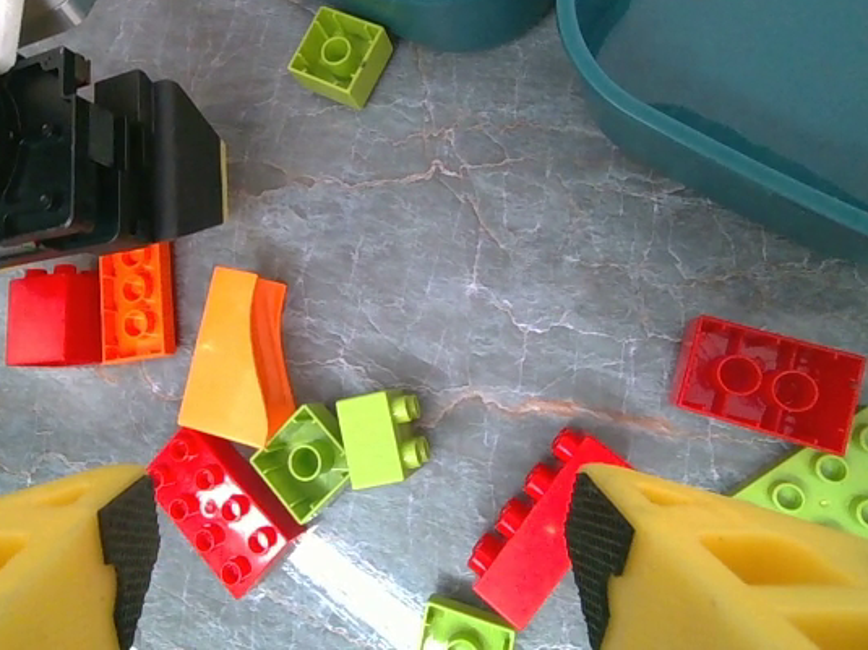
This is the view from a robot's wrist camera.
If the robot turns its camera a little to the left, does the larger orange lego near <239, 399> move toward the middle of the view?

yes

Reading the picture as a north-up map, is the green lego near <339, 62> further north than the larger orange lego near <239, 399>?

yes

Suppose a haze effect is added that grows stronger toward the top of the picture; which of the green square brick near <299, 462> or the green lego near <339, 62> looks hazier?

the green lego

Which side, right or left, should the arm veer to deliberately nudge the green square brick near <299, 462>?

left

